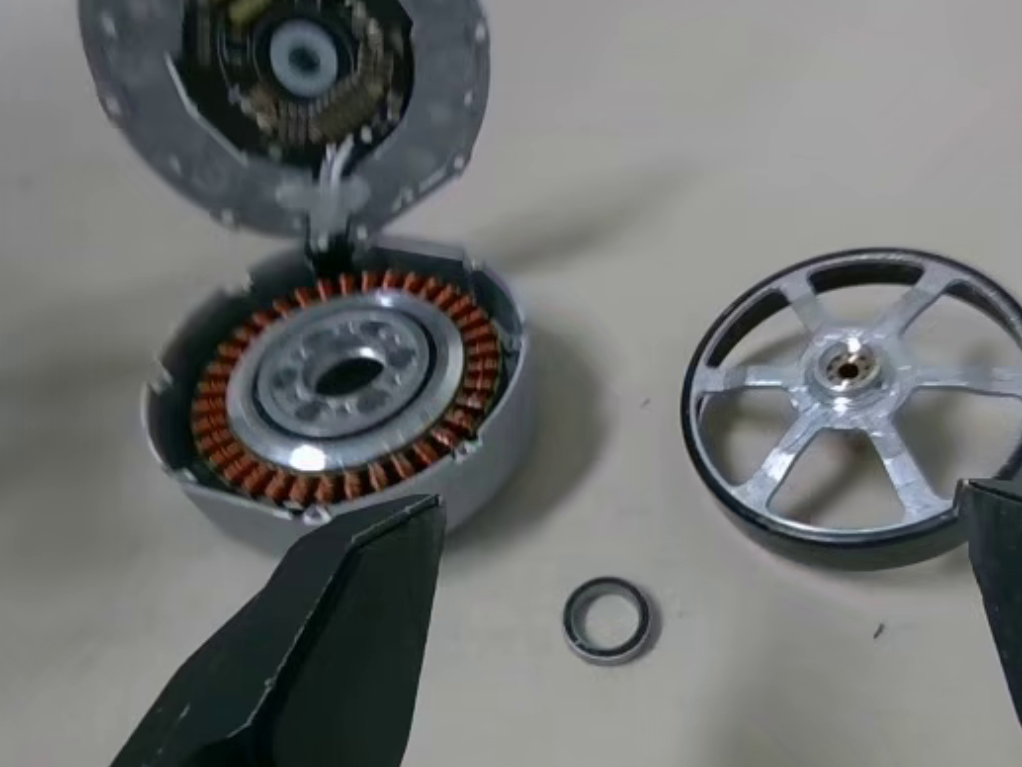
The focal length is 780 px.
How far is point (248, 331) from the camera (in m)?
0.202
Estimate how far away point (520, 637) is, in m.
0.173
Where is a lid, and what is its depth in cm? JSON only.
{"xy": [301, 91], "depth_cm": 18.9}
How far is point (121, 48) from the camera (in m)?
0.168
